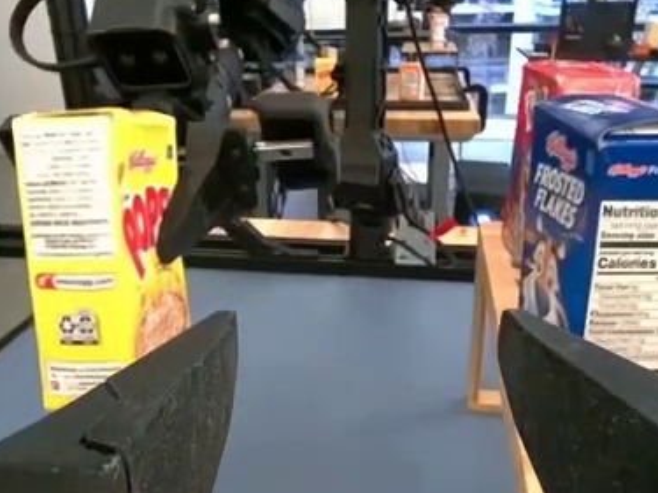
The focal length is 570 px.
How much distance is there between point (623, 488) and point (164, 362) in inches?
2.47

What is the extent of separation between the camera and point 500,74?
4.254 meters

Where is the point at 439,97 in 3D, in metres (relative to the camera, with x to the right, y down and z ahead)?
(0.356, -0.481, 1.828)

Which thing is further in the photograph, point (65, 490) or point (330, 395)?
point (330, 395)

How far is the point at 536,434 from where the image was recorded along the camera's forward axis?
91mm

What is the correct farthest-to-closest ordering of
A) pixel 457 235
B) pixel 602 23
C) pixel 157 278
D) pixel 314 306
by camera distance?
1. pixel 602 23
2. pixel 457 235
3. pixel 314 306
4. pixel 157 278

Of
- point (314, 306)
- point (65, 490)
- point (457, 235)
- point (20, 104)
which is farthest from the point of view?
point (20, 104)

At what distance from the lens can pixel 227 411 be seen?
0.097 metres

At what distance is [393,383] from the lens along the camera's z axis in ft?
1.745

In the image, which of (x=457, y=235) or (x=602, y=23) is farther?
(x=602, y=23)

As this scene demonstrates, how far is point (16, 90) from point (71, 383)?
4.354 meters

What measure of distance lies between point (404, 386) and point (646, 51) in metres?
3.935

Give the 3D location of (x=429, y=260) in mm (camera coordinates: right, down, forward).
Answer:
(127, 18, 724)

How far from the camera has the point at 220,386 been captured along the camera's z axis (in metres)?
0.092

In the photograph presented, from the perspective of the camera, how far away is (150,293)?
251 mm

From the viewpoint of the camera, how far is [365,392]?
20.56 inches

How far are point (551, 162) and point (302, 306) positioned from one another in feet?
1.563

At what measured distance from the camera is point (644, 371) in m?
0.078

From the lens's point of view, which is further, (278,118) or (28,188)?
(278,118)

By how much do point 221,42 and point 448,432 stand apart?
34.7cm

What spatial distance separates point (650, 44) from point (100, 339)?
4.257 meters

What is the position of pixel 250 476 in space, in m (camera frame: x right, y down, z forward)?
(-0.060, 0.175, 0.434)

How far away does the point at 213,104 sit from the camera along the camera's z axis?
0.326 metres
